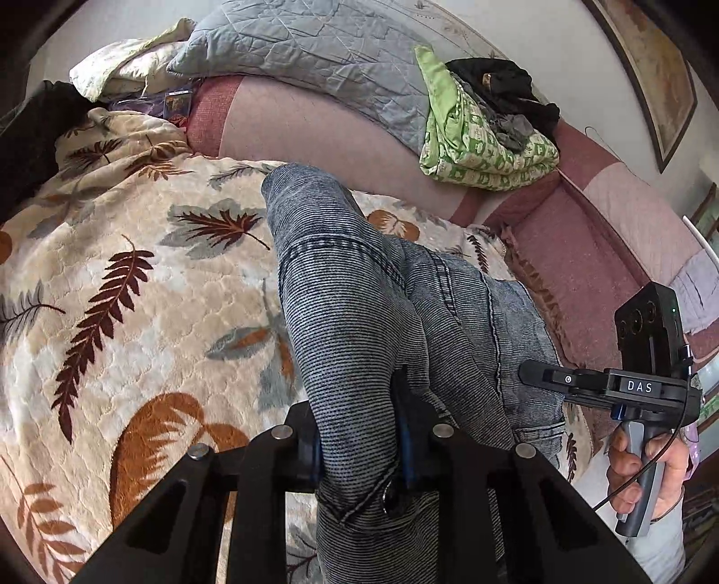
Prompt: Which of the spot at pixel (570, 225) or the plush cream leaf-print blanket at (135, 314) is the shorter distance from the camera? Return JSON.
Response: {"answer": "plush cream leaf-print blanket at (135, 314)"}

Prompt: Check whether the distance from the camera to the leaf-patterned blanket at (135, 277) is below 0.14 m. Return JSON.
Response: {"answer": false}

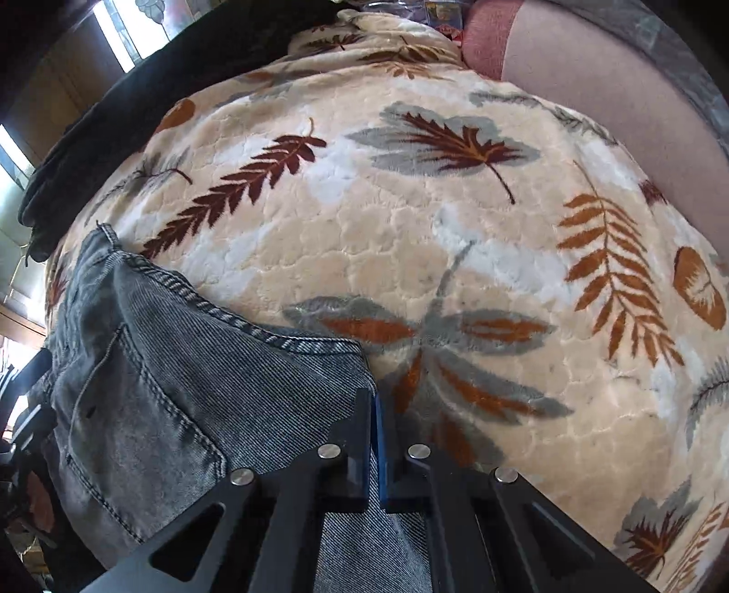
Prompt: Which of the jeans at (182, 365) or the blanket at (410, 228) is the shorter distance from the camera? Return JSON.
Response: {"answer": "jeans"}

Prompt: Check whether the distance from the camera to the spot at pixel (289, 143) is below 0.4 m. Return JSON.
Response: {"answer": true}

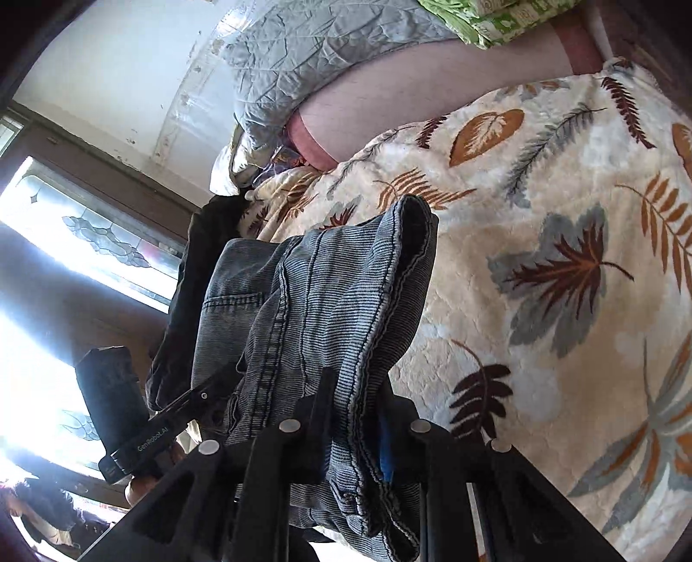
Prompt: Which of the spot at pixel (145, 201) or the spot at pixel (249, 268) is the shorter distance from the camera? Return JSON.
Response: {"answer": "spot at pixel (249, 268)"}

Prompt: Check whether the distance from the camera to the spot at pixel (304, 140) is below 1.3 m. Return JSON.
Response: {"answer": true}

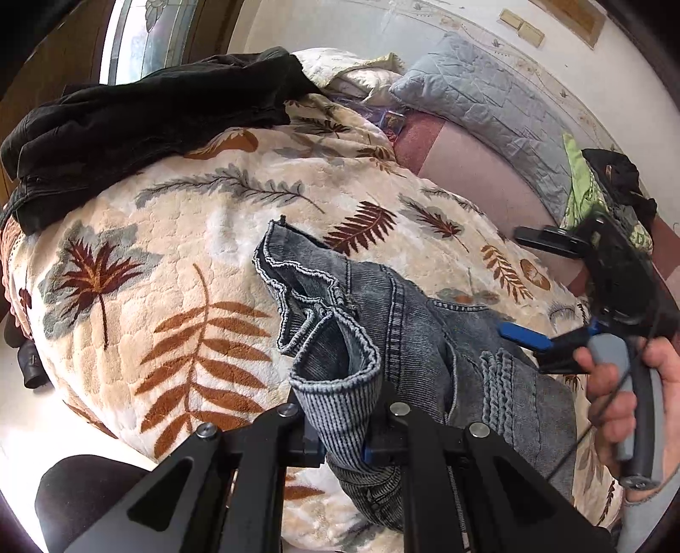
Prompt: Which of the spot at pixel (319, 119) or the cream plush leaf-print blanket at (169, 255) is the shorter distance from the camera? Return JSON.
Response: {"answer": "cream plush leaf-print blanket at (169, 255)"}

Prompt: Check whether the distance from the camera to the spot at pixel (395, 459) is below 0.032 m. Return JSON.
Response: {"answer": false}

